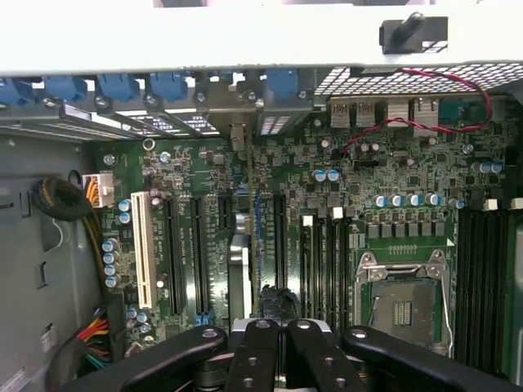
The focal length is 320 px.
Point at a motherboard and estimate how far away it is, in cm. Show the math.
Location: (297, 224)
Opposite edges: (104, 251), (459, 229)
Apparent size = sqrt((459 - 104)**2 + (251 - 229)**2) = 356 px
True size ~ 27.1 cm
Depth = focal length * true size / apparent size = 320 * 27.1 / 356 = 24.4 cm
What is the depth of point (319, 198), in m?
0.241
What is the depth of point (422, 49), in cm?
9.1
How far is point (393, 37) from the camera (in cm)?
8.9
